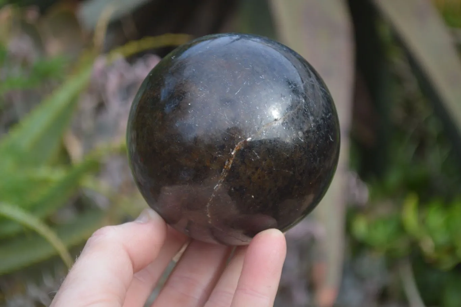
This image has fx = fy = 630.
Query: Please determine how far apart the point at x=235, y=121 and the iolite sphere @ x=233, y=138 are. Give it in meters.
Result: ~0.007 meters
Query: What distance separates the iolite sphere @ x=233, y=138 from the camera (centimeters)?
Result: ~23.6 centimeters
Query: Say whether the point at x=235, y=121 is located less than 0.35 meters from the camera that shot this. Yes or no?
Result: yes
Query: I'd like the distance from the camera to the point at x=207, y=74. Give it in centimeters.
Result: ~24.5 centimeters
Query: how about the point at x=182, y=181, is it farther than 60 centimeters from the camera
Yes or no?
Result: no
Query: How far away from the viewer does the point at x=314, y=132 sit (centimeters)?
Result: ~24.7 centimeters
